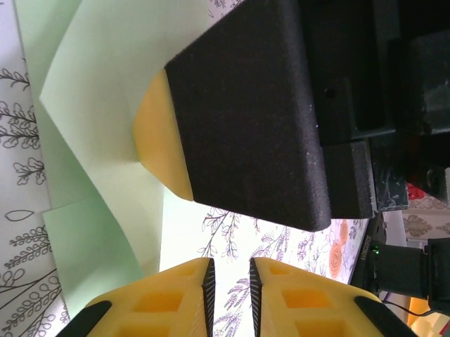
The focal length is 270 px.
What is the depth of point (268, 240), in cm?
19.3
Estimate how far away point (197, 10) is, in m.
0.149
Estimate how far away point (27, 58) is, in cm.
8.8
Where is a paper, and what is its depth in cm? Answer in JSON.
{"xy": [91, 270], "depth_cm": 10.1}
